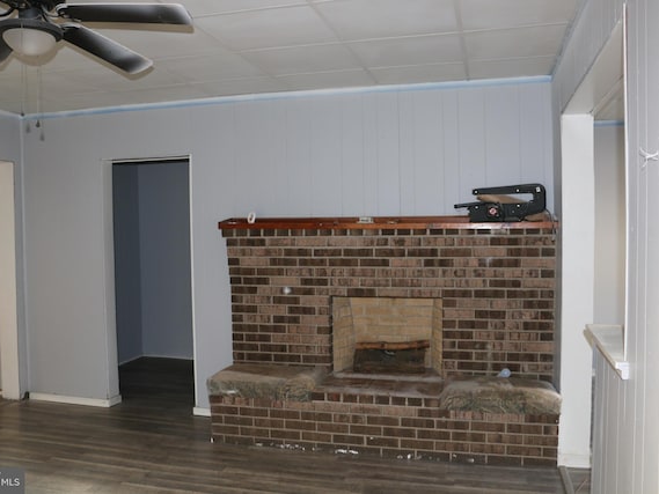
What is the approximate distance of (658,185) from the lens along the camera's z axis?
4.94ft

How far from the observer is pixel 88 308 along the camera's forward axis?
15.5 ft

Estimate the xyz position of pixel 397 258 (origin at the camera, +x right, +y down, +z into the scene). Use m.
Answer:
(0.46, 0.08, 3.93)

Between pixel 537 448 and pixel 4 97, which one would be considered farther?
pixel 4 97

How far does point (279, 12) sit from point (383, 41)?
0.67 metres

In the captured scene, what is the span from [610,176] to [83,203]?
14.5 feet

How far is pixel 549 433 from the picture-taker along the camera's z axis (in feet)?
11.4

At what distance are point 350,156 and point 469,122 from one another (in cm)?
83

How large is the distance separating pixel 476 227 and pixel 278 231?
52.9 inches

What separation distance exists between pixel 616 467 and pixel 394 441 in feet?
5.70

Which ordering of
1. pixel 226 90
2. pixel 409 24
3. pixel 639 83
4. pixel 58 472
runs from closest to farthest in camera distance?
1. pixel 639 83
2. pixel 409 24
3. pixel 58 472
4. pixel 226 90

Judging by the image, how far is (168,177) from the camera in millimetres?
6322

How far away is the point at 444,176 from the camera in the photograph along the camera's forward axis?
13.1 feet

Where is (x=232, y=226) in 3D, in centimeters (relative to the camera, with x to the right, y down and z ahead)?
(-69, -15, 417)

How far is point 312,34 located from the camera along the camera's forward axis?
2.96 m

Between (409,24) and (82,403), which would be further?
(82,403)

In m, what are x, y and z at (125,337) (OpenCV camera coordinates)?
(-2.17, 0.96, 6.19)

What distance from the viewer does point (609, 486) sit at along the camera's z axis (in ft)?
7.37

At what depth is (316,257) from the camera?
408 centimetres

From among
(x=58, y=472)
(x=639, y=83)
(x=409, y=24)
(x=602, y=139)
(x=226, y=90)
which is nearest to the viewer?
(x=639, y=83)

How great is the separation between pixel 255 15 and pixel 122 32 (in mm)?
711

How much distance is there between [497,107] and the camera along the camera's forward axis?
3884mm

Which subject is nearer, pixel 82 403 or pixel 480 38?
pixel 480 38
